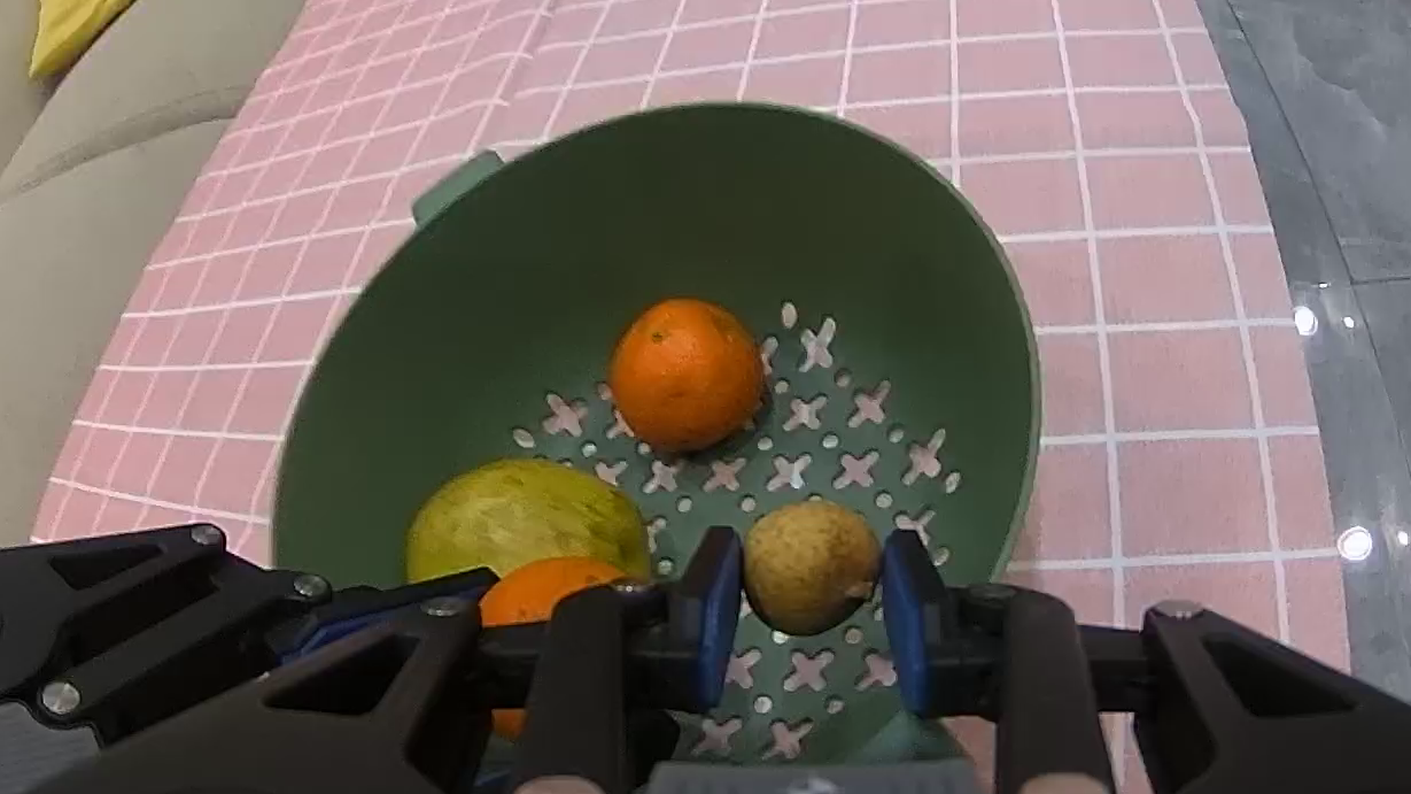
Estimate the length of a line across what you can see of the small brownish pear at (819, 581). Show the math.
Real size ≈ 2.1 cm
Endpoints: (780, 508), (841, 621)
Size in pixels = √((841 − 780)² + (621 − 508)²) = 128 px
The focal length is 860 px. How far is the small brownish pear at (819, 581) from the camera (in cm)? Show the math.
Distance = focal length × real size / size in pixels = 860 × 2.1 / 128 = 14.1 cm
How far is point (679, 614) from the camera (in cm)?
10.3
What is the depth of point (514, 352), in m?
0.267
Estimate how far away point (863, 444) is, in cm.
25.6
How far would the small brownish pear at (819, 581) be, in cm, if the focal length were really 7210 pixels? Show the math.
Distance = focal length × real size / size in pixels = 7210 × 2.1 / 128 = 118.3 cm
